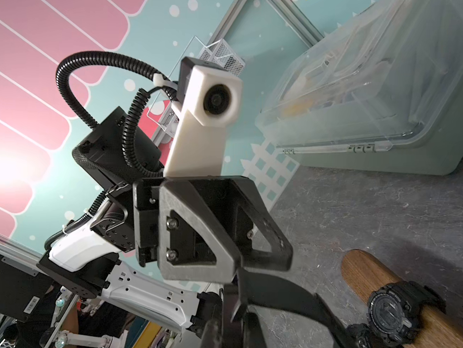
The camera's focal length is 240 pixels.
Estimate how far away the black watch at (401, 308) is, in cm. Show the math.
Real size: about 7.3 cm
Opposite edges: (375, 332), (426, 286)
Size in pixels = sqrt((426 - 375)^2 + (332 - 286)^2) = 69 px
Depth = focal length * real size / size in pixels = 240 * 7.3 / 69 = 25.4 cm
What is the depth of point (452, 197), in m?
0.36
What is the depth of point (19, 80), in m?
0.63
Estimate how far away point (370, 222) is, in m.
0.45
